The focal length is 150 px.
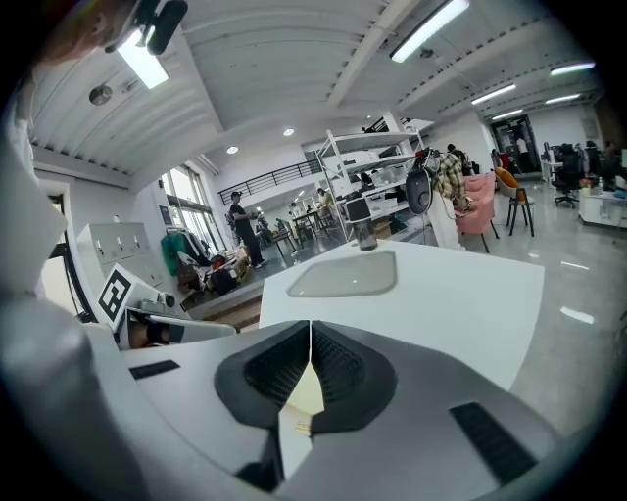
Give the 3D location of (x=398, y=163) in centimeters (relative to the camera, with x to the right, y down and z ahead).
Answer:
(159.4, -156.7, 230.4)

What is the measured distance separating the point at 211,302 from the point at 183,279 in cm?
67.5

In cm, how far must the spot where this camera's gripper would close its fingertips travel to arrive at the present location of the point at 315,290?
36.3

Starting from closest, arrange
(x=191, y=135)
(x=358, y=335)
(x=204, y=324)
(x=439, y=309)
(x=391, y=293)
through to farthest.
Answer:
(x=358, y=335) < (x=204, y=324) < (x=439, y=309) < (x=391, y=293) < (x=191, y=135)

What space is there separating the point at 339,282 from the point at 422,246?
0.334 metres

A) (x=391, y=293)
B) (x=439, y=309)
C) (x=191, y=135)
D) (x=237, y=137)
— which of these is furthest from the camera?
(x=237, y=137)

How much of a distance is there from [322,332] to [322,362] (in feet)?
0.076

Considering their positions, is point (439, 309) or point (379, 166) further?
point (379, 166)

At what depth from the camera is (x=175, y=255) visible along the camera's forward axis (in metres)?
2.181

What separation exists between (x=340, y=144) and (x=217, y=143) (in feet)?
6.334

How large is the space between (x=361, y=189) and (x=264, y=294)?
2104mm

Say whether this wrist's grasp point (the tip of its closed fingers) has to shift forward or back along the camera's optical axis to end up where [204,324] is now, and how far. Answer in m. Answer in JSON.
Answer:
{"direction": "forward", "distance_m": 0.030}

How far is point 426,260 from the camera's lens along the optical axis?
376mm

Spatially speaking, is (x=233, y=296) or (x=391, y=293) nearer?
(x=391, y=293)

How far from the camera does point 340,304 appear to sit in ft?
1.175

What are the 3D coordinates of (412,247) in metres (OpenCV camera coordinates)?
(0.375, -0.004, 0.491)

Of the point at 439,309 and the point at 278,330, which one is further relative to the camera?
the point at 439,309

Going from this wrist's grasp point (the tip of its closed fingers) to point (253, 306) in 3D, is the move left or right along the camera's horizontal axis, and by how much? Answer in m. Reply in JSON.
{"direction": "left", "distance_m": 0.830}

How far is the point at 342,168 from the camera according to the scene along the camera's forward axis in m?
1.830

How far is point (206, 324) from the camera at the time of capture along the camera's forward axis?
0.453ft

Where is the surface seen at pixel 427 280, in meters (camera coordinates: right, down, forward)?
(0.281, 0.078, 0.303)

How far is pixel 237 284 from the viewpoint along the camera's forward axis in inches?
100.57

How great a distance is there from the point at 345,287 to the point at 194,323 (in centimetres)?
36.7

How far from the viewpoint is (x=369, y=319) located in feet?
0.906

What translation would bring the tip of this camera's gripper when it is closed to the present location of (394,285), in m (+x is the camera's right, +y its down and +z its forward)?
(0.213, 0.040, 0.232)

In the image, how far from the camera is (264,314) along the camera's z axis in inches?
17.18

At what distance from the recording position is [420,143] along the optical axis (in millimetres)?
2121
